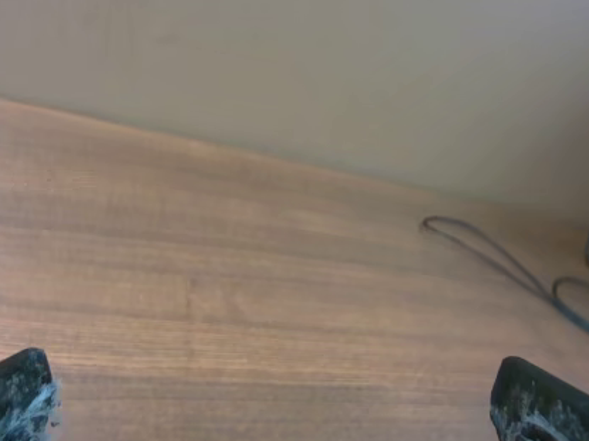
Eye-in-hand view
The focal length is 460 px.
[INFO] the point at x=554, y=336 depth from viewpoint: 50.4cm
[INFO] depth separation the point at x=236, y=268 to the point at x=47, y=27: 9.2cm
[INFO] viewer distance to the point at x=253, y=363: 32.9cm
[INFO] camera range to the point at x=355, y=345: 38.2cm
